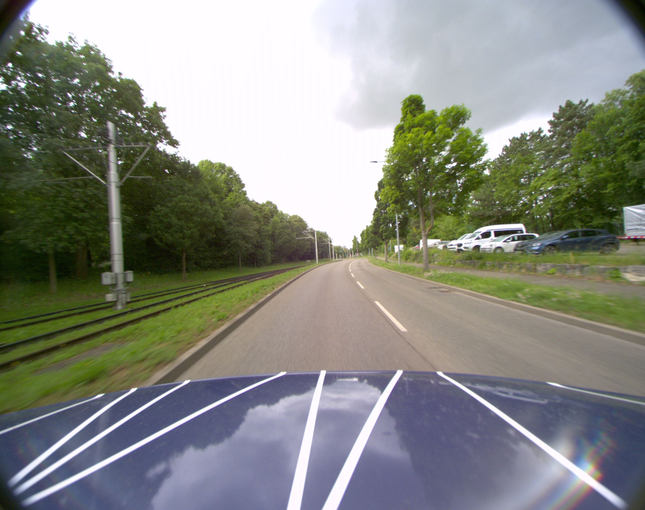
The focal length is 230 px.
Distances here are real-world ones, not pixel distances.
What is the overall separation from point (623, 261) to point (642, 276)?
5.34 feet

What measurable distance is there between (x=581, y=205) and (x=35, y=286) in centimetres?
4987

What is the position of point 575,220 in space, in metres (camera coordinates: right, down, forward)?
(27.42, -4.00, 24.70)

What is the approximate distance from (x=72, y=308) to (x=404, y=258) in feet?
106

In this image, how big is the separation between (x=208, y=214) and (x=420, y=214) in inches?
701

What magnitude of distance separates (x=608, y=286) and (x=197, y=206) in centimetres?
2469

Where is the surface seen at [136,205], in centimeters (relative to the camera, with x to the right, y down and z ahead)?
(-1828, -508, 2217)

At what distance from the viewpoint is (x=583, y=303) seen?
5.01 metres

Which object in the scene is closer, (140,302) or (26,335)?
(26,335)

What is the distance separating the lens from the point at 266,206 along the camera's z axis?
2592 inches

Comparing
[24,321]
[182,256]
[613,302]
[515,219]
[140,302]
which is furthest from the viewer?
[515,219]

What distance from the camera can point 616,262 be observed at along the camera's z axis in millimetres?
7937

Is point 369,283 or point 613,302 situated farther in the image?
point 369,283

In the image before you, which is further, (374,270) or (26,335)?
(374,270)

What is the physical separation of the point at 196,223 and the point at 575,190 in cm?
3648

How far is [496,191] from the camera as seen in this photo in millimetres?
33482

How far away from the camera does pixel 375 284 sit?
509 inches

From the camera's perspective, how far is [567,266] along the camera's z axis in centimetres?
943

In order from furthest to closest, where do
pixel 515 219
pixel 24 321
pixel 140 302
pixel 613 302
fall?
pixel 515 219
pixel 140 302
pixel 24 321
pixel 613 302

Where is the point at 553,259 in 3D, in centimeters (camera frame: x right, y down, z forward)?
(1023, 11, 1010)

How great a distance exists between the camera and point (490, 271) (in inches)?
519

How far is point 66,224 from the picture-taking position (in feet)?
40.6

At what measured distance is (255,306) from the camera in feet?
23.4
